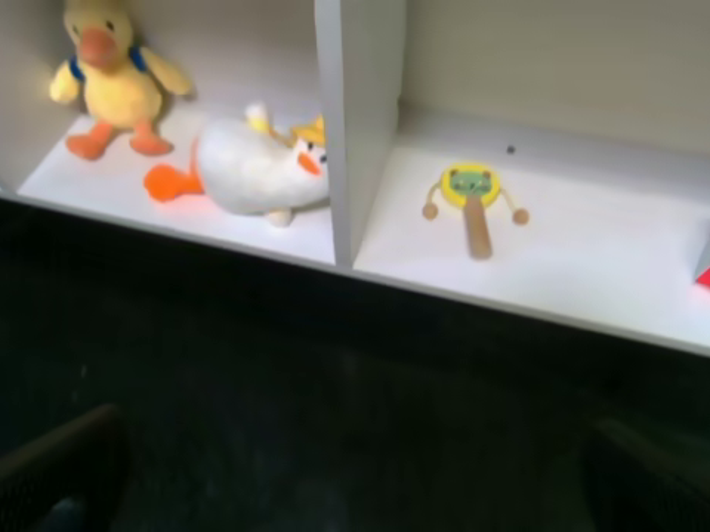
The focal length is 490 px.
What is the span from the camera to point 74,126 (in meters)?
0.47

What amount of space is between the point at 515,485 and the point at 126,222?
388 mm

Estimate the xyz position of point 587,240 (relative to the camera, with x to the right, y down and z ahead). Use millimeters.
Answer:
(192, -21, 395)

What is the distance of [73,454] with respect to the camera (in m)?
0.08

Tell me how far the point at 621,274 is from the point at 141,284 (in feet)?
1.43

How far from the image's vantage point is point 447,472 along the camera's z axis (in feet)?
1.26

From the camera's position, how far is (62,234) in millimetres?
519

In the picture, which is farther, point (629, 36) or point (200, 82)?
point (200, 82)

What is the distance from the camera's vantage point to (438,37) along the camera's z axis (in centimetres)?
40.7

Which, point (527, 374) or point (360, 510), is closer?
point (360, 510)

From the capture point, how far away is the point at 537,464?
38.5cm

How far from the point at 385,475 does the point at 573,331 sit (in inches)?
8.51

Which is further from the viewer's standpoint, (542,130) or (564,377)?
(542,130)

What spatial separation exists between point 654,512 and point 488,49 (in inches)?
15.94

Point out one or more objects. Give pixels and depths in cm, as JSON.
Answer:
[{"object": "rattle", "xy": [477, 200], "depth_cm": 41.0}]

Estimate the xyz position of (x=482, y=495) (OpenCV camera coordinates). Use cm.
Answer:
(10.0, 18.0, 37.3)

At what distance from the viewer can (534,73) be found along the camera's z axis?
41.6 centimetres

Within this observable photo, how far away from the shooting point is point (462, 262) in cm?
38.5
